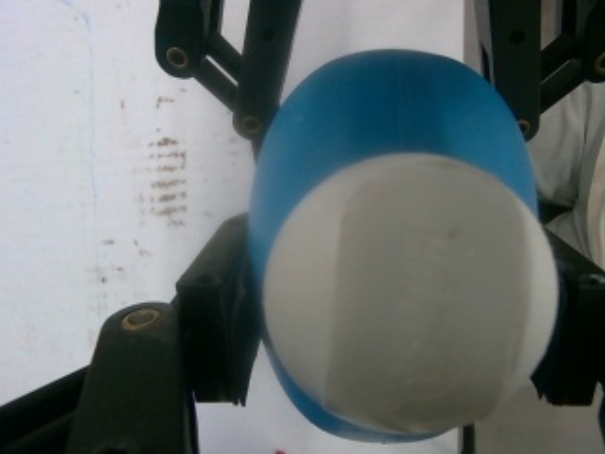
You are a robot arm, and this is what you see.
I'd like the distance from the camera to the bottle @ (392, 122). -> 6 centimeters from the camera.
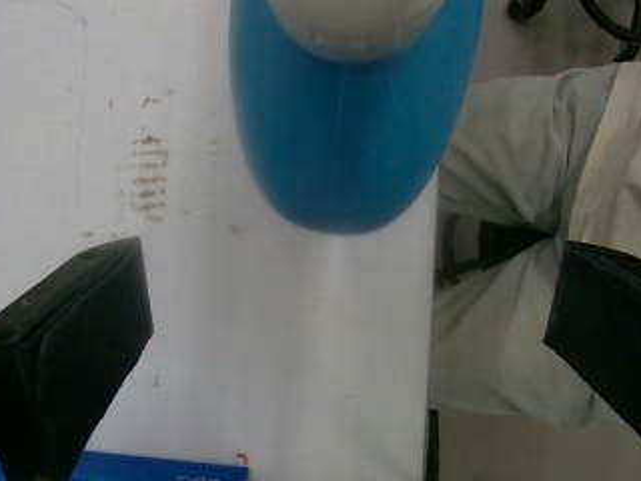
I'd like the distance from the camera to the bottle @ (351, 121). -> 8 centimeters from the camera.
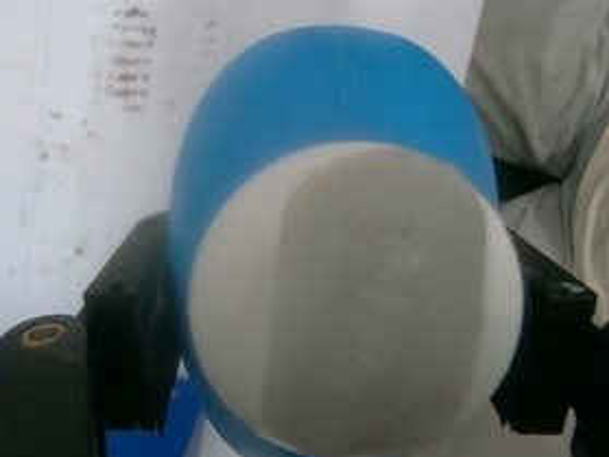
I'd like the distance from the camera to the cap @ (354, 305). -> 6 centimeters from the camera.
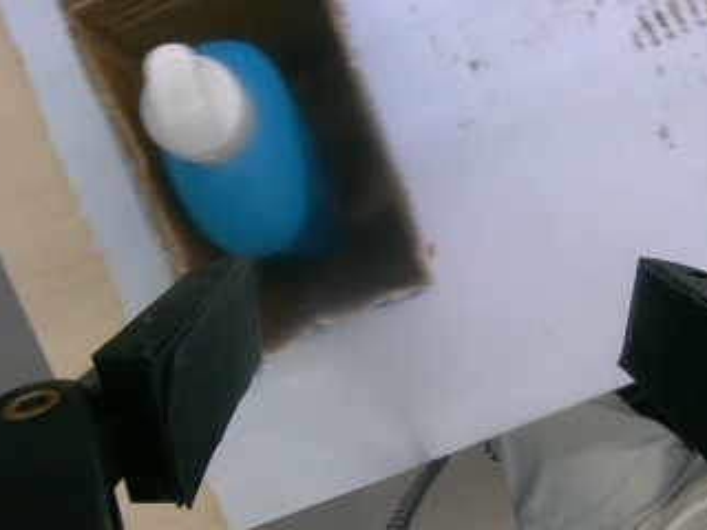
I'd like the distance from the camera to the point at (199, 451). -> 8 centimeters from the camera.
